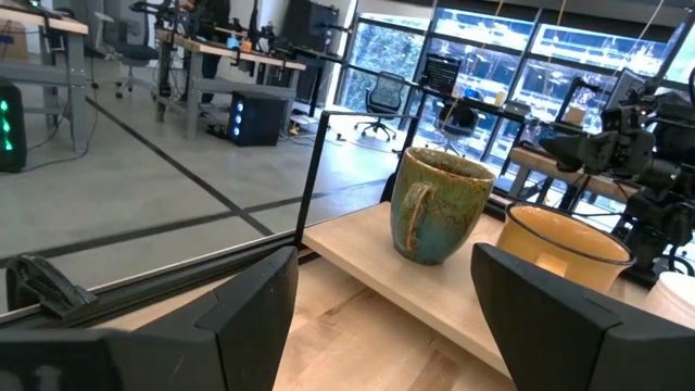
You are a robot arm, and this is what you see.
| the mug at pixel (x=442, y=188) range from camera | 0.337 meters |
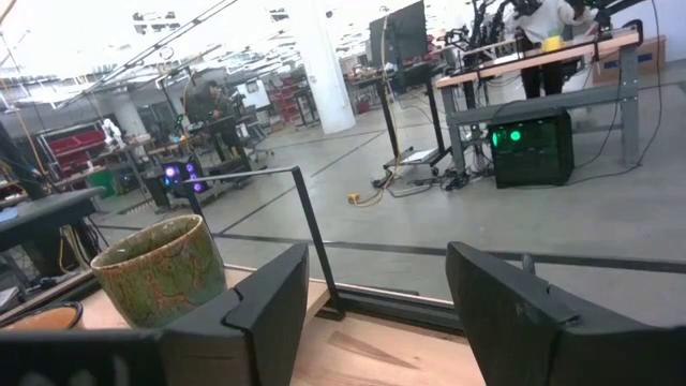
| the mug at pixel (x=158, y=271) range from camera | 0.293 meters |
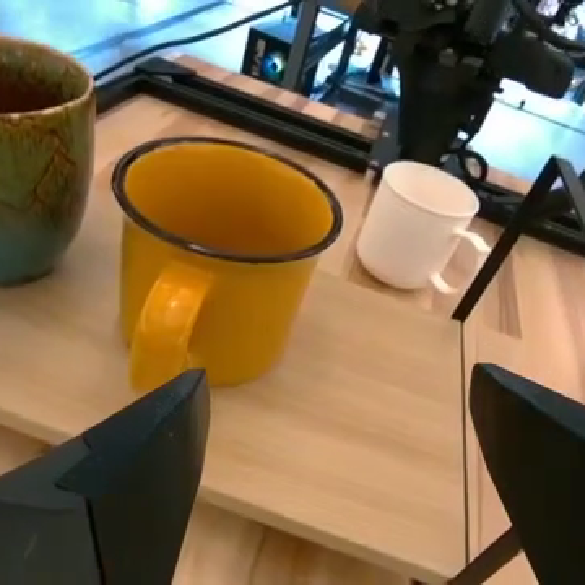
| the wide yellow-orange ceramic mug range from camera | 0.315 meters |
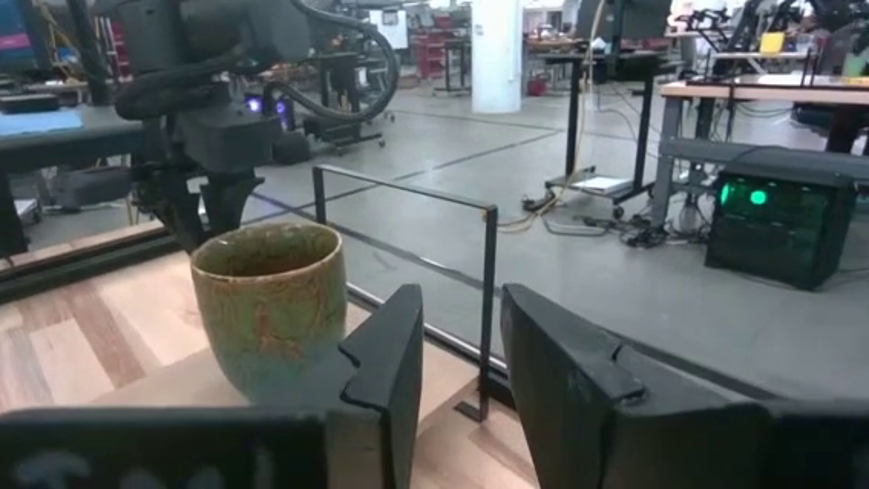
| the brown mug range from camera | 0.321 meters |
